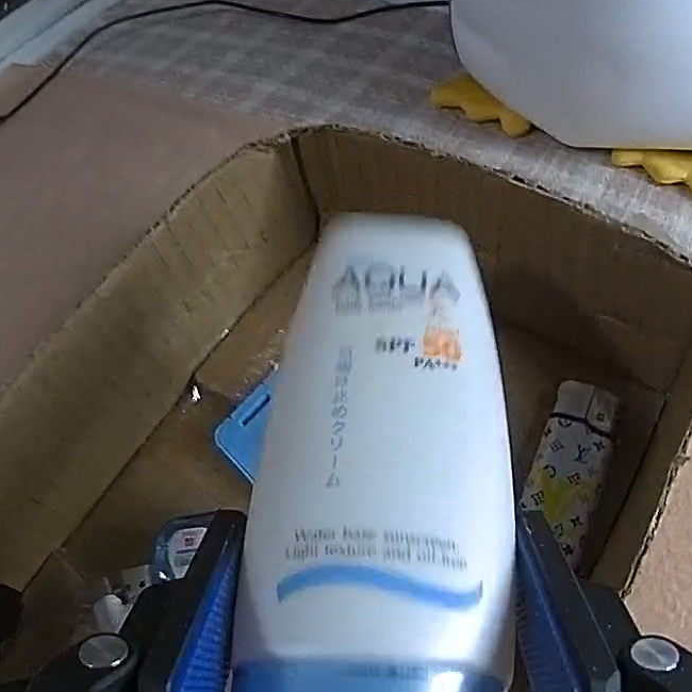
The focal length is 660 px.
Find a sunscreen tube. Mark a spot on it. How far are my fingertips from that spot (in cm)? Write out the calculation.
Where the fingertips would meet: at (382, 538), depth ≈ 12.9 cm
Sunscreen tube: at (383, 467), depth ≈ 10.5 cm
Ahead = object depth - fingertip depth = 10.5 - 12.9 = -2.4 cm
Right of the fingertips ≈ 0.0 cm
Down from the fingertips ≈ -1.9 cm
Straight-line distance = sqrt(ahead^2 + right^2 + down^2) = sqrt((-2.4)^2 + 0.0^2 + (-1.9)^2) = 3.1 cm
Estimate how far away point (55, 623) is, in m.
0.191
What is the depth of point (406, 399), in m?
0.113
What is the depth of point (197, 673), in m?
0.079
